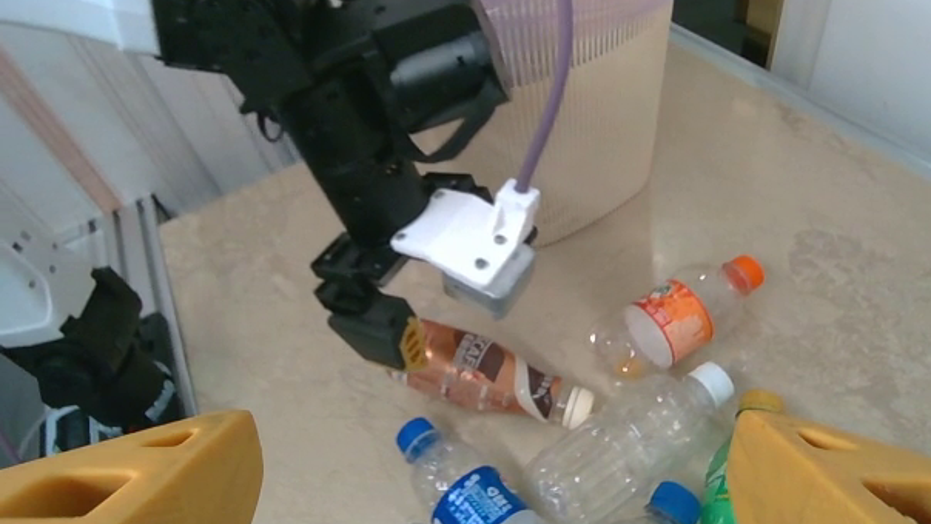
Query: Which side should I shove the orange-capped bottle at (678, 316) from, right or left, so it slides out of the frame across the closer side edge?
Result: left
Query: Someone told to hand over the left one of the orange-capped bottle at (678, 316) and the blue-capped bottle at (463, 493), as seen in this photo, gives the orange-capped bottle at (678, 316). Was that wrong?
Result: yes
